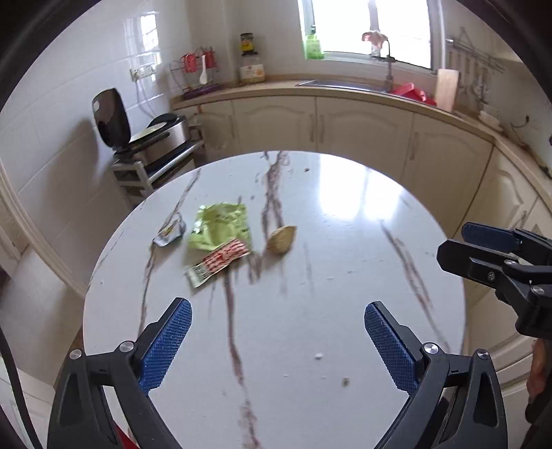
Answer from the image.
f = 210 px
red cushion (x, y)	not in this picture
pixel (x=384, y=102) or pixel (x=169, y=211) in front	pixel (x=169, y=211)
dark appliance position in the image	(x=151, y=131)
pixel (x=211, y=123) depth value	107.7 centimetres
round white counter position in the image	(x=345, y=276)
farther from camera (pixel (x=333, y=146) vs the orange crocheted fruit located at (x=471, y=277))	not in this picture
